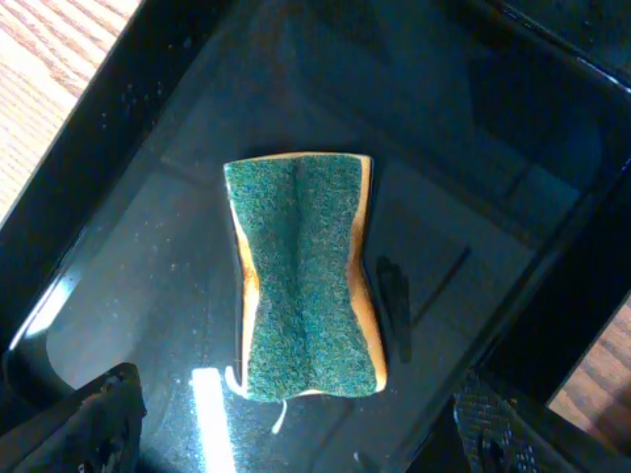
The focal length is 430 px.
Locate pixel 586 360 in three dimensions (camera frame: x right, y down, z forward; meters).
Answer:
(0.113, 0.052, 0.180)

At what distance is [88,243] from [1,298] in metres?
0.039

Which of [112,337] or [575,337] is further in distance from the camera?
[112,337]

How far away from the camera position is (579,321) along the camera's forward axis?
152mm

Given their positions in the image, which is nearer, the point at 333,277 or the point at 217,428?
the point at 333,277

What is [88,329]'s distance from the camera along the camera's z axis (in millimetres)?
187

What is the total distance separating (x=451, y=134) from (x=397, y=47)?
43mm

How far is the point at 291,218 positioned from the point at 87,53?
12.6 cm

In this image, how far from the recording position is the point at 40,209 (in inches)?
6.25

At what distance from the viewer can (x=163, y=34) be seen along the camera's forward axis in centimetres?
16.4

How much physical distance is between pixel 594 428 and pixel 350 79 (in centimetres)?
17.9

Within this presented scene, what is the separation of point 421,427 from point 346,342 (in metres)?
0.063

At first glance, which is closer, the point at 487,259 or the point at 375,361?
the point at 375,361

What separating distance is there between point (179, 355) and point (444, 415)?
0.117m

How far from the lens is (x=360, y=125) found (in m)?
0.181

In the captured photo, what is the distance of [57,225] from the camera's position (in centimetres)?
17.1

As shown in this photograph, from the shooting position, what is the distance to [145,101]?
17.5 cm

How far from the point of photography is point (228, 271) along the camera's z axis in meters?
0.184

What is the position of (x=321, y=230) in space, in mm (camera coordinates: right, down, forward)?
(2, -2, 153)

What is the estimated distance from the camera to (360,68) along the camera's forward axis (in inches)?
7.12

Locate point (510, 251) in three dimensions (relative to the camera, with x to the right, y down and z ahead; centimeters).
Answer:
(8.1, 0.6, 17.9)
